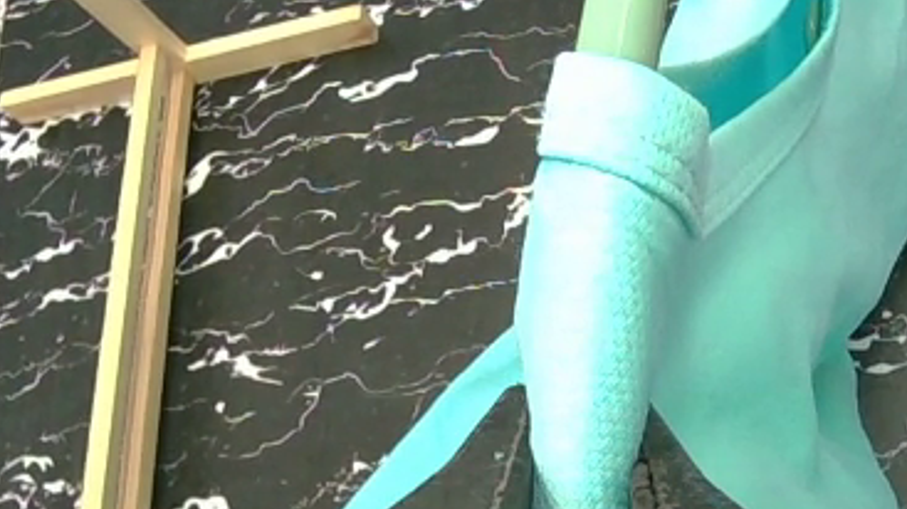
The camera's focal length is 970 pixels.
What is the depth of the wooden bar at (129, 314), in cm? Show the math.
Physical size ~ 3.7 cm
Endpoints: (106, 311), (168, 319)
Size in the image = sqrt((168 - 106)**2 + (319 - 311)**2) = 63 px
Distance = focal length * physical size / size in the image = 970 * 3.7 / 63 = 57.0 cm
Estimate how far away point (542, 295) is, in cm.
12.1
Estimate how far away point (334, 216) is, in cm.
56.6
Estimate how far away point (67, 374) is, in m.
0.58
